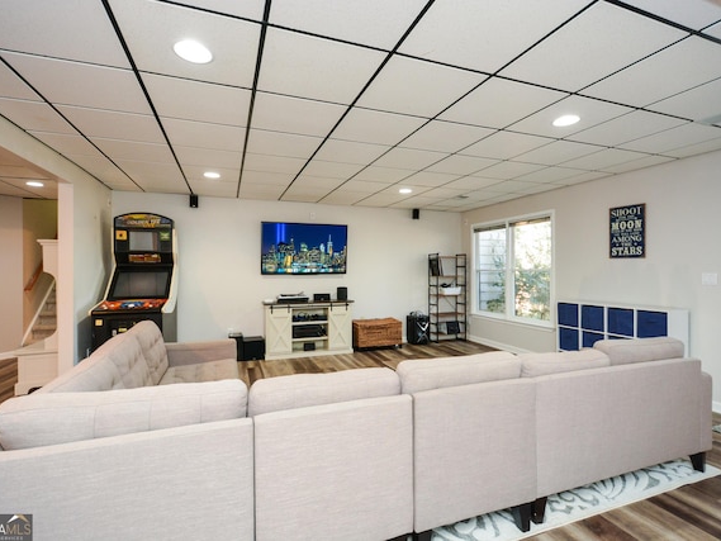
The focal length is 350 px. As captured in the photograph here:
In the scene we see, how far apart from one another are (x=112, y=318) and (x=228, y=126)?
2646mm

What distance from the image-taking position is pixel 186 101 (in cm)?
235

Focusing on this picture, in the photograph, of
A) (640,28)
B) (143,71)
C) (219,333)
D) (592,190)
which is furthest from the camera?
(219,333)

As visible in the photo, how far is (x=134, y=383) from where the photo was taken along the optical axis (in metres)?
2.28

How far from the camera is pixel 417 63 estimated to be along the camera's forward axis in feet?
6.35

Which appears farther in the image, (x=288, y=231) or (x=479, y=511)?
(x=288, y=231)

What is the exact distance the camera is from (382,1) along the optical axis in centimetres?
147

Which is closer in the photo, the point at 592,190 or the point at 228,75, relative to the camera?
the point at 228,75

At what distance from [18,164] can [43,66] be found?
6.66ft

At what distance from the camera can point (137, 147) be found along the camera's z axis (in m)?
3.23

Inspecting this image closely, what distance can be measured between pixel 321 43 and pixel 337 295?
4493mm

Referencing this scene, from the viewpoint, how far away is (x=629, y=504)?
81.1 inches

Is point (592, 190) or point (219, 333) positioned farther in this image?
point (219, 333)

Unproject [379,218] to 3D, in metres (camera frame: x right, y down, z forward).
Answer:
(0.35, -0.96, 6.46)

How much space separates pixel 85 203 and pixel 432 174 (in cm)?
407

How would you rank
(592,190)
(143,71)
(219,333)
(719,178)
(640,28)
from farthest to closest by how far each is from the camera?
(219,333), (592,190), (719,178), (143,71), (640,28)

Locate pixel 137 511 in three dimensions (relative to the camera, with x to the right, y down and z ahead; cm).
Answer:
(-79, 85, 124)

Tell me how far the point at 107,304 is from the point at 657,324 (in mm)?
6017

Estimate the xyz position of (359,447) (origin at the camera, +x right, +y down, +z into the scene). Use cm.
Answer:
(-1, 78, 154)

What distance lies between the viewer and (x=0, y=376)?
14.1ft

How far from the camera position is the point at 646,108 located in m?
2.50

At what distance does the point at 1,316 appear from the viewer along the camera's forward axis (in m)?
5.05

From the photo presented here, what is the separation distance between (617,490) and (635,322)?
7.57 feet
